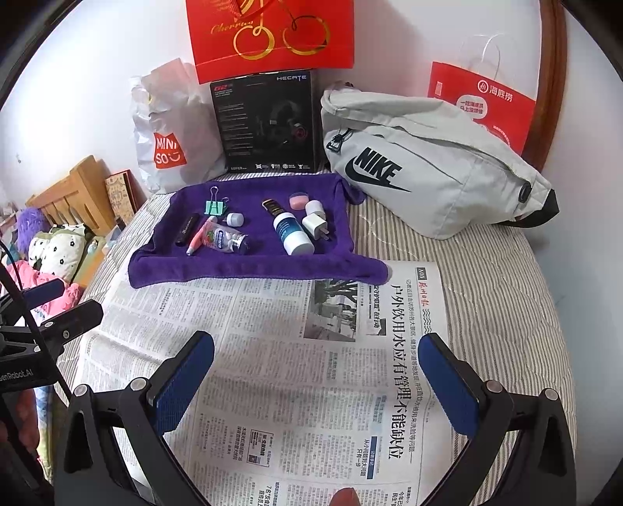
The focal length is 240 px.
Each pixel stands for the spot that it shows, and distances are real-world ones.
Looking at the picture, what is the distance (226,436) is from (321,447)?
9.7 centimetres

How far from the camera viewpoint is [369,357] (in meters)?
0.247

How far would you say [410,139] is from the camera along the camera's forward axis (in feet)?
1.034

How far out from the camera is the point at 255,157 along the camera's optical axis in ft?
1.592

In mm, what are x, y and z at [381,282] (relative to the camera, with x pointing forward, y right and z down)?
(303, 84, 23)

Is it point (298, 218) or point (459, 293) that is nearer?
point (459, 293)

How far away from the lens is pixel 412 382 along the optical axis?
216 millimetres

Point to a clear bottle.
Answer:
(226,239)

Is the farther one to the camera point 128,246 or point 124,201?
point 124,201

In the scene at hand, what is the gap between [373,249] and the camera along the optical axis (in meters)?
0.352

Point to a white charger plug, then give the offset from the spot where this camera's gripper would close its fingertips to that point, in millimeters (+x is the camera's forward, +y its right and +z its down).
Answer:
[314, 225], offset (214, -4, -93)

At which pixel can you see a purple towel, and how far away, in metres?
(249,268), 0.308 metres

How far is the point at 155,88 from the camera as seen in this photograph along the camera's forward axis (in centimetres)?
26.9

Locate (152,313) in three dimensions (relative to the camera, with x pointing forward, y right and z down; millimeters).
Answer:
(289, -242, 71)

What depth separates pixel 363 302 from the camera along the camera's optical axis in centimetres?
29.3

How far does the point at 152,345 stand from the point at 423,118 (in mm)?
523

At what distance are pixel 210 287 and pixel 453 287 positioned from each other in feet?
1.142

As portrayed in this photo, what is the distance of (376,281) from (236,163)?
16.51 inches

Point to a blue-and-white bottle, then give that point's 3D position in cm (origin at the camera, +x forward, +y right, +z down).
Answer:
(292,233), at (32.2, -3.2, -4.3)

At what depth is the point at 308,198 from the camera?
1.396 feet

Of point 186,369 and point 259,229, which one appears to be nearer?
point 186,369

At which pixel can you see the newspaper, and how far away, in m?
(295, 373), 0.237 m
